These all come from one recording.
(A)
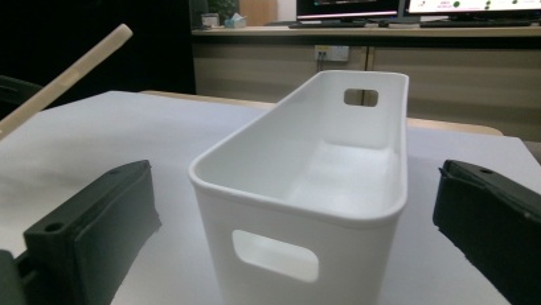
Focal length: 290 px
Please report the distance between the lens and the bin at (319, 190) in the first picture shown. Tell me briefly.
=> The bin at (319, 190) in the first picture shown sits about 11.2 inches away.
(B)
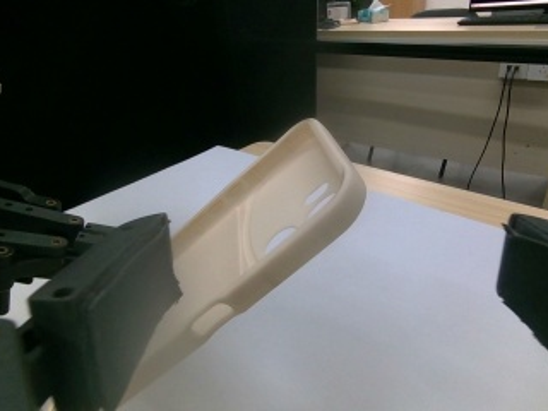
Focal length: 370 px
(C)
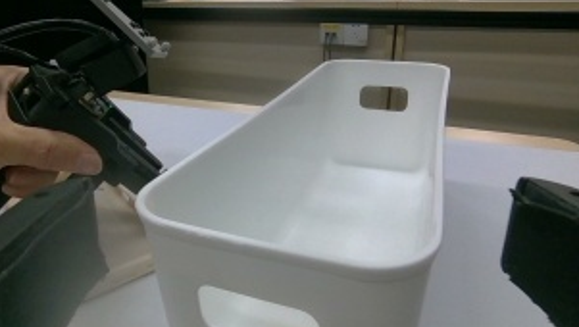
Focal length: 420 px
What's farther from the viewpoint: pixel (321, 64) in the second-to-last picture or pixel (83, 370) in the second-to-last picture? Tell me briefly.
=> The farther one is pixel (321, 64) in the second-to-last picture.
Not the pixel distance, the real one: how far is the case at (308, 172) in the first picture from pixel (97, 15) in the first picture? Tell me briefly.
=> It's about 63.9 inches.
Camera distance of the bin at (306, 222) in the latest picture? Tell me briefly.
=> It's 11.8 inches away.
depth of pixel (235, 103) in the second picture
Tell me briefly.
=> 65.1 inches or so.
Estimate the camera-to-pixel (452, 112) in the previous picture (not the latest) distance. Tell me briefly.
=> 54.4 inches from the camera.
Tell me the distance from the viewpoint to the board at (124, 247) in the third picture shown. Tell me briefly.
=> It's 10.8 inches away.
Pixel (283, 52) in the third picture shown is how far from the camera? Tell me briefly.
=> 63.8 inches or so.
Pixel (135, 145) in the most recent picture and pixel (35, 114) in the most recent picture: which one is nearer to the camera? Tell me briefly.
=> pixel (35, 114) in the most recent picture
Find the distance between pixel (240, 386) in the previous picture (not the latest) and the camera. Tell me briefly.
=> Maybe 10.0 inches.
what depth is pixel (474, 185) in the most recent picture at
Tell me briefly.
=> Looks like 14.2 inches.
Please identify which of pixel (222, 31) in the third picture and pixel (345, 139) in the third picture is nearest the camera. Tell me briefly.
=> It looks like pixel (345, 139) in the third picture is nearer.
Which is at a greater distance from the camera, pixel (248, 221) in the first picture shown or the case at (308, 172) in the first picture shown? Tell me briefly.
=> The case at (308, 172) in the first picture shown is deeper.
